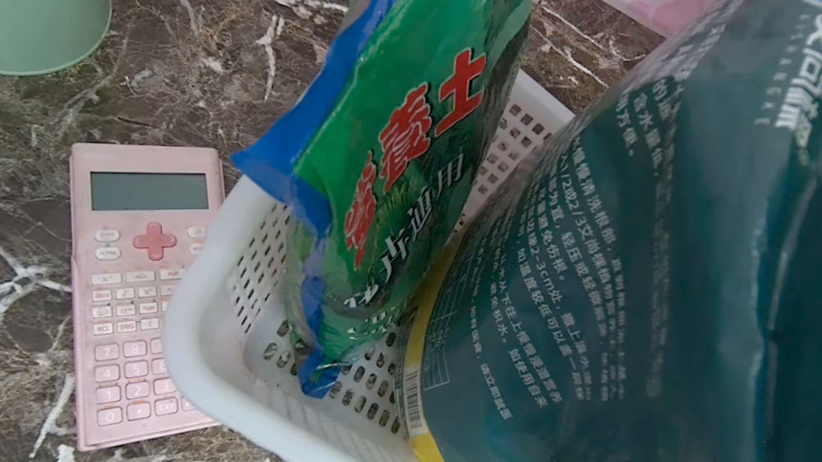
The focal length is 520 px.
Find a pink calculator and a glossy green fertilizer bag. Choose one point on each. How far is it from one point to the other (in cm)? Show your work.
Pink calculator: at (147, 191), depth: about 30.8 cm
Glossy green fertilizer bag: at (373, 153), depth: about 16.2 cm
Difference in the image plane: about 16.1 cm
Depth difference = 30.8 - 16.2 = 14.6 cm
Distance = sqrt(difference in the image plane^2 + depth difference^2) = sqrt(16.1^2 + 14.6^2) = 21.7 cm
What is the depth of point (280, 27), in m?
0.394
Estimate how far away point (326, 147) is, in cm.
12.9
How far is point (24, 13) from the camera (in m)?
0.270
